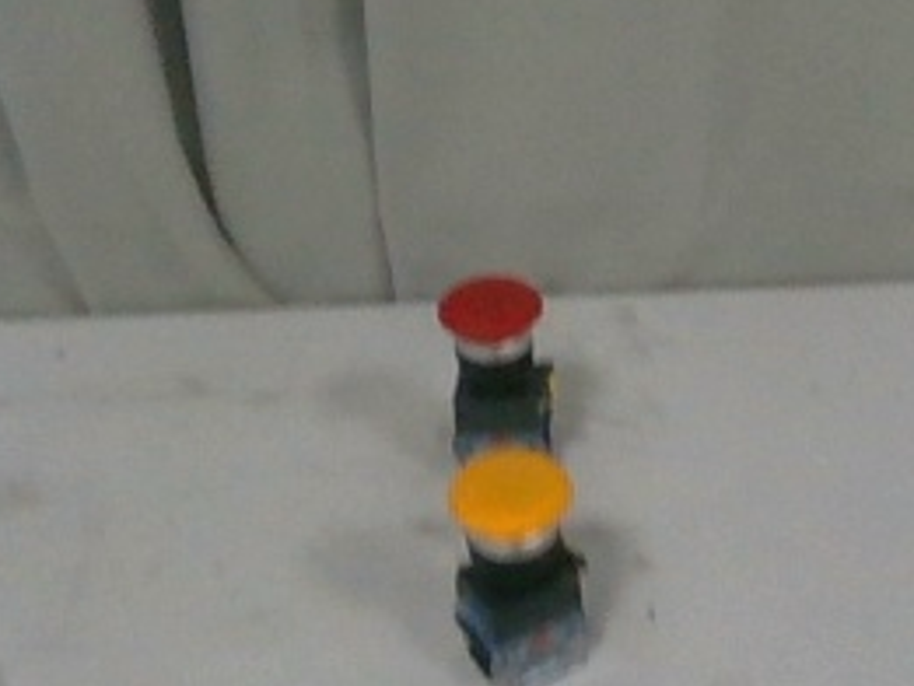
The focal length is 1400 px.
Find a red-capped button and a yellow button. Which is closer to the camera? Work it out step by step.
Red-capped button: at (492, 309), depth ~ 50.0 cm
Yellow button: at (516, 491), depth ~ 42.2 cm
Comparison: 42.2 < 50.0
Closer to the camera: yellow button
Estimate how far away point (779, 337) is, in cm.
60.6
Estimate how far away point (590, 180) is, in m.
0.582
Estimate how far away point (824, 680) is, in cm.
45.6
